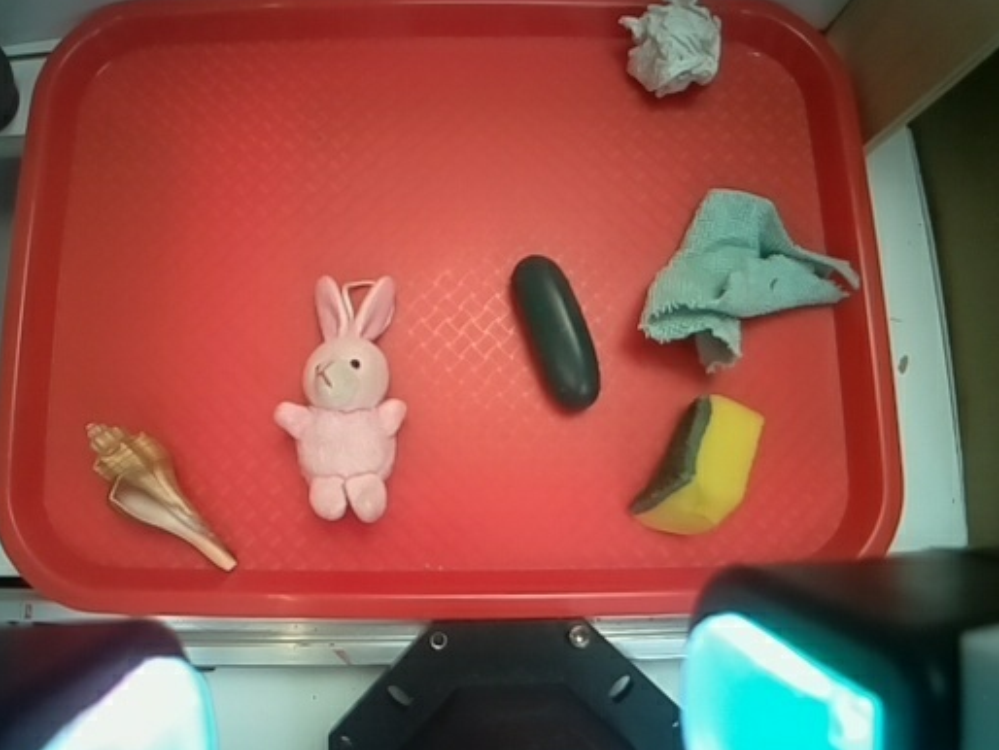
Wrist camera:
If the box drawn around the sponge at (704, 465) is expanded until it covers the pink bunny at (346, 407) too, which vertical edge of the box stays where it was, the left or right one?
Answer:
right
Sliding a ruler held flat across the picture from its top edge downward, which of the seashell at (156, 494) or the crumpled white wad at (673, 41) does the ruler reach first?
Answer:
the crumpled white wad
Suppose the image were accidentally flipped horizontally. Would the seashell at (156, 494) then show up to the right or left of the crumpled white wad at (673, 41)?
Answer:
right
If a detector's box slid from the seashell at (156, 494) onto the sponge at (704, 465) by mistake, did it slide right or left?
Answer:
right
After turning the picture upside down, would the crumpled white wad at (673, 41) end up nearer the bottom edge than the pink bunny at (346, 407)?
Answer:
yes
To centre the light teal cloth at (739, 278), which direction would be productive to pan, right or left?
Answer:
right
